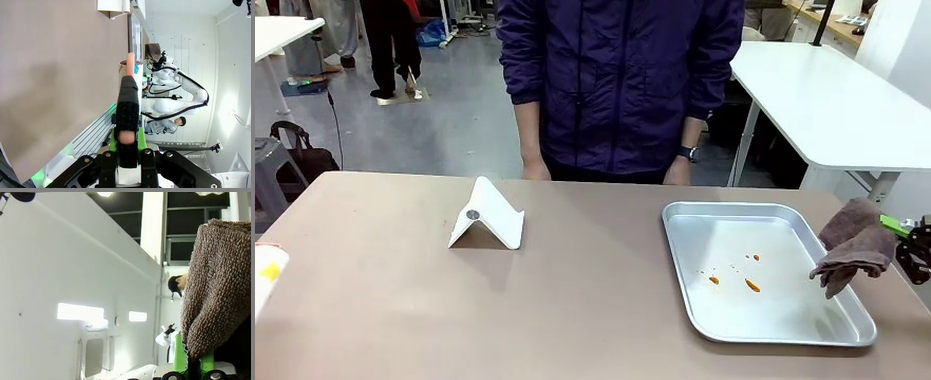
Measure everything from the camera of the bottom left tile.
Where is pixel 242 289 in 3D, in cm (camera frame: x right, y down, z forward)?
(5.1, 0.2, 10.1)

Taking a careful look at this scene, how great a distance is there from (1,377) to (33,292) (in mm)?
833

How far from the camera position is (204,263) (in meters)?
0.116

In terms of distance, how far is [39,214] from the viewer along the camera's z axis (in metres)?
2.273

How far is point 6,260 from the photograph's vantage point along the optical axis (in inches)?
76.78

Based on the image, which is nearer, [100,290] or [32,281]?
[32,281]

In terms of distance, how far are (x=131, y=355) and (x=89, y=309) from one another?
1564 mm

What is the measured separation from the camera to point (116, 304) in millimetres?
3748

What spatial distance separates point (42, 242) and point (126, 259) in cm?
190.0

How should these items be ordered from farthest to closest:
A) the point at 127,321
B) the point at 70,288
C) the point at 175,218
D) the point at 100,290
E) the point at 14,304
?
1. the point at 175,218
2. the point at 127,321
3. the point at 100,290
4. the point at 70,288
5. the point at 14,304

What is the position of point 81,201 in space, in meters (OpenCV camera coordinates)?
(-0.543, -1.008, 2.872)

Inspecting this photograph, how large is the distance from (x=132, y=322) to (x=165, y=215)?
2784mm

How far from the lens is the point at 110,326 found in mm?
3564

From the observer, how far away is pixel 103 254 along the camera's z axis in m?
3.419

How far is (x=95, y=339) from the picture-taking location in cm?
324.0

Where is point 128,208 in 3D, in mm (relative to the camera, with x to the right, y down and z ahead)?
(56, -1753, 5496)

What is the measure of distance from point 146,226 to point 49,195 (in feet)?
11.074

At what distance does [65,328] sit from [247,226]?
2.704m

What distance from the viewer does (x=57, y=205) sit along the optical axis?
2.511m

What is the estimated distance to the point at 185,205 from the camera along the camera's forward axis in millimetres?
5814

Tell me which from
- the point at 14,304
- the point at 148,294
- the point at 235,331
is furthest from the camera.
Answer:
the point at 148,294

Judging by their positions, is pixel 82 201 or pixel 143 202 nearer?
pixel 82 201
